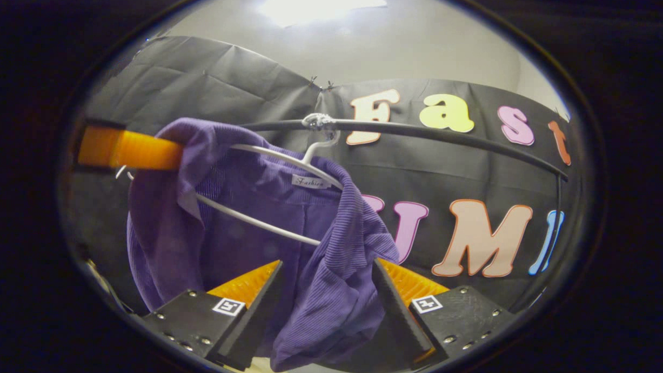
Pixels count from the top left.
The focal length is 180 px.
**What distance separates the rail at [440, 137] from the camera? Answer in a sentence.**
The rail at [440, 137] is at a depth of 0.179m.

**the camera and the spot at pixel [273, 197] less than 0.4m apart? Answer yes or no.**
Yes

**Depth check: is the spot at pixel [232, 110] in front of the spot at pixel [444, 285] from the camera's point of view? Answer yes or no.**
No

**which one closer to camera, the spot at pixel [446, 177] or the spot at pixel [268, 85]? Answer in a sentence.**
In the depth comparison of the spot at pixel [446, 177] and the spot at pixel [268, 85], the closer one is the spot at pixel [446, 177].

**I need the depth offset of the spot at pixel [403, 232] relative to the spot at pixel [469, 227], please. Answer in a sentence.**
The spot at pixel [403, 232] is farther from the camera than the spot at pixel [469, 227] by 0.131m.

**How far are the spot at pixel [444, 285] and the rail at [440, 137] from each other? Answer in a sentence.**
Measured point to point, the spot at pixel [444, 285] and the rail at [440, 137] are 0.545m apart.

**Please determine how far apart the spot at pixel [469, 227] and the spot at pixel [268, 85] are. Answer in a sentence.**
The straight-line distance between the spot at pixel [469, 227] and the spot at pixel [268, 85] is 1.122m.

